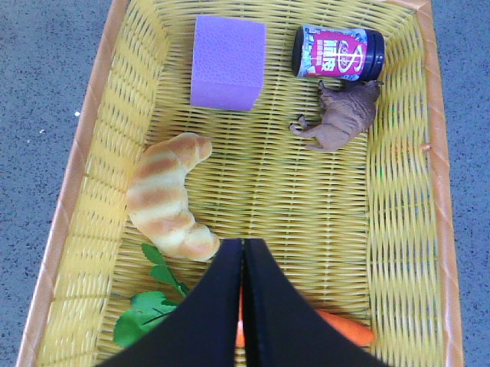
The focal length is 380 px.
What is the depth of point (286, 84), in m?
0.380
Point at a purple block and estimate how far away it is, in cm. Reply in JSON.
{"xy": [227, 63], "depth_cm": 31.5}
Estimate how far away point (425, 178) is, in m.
0.312
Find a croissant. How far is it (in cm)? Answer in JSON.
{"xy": [169, 196], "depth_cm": 30.0}
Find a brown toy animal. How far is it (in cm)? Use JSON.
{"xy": [341, 123], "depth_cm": 34.6}
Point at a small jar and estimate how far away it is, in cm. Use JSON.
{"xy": [338, 52], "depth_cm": 34.9}
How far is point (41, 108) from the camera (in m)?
0.357
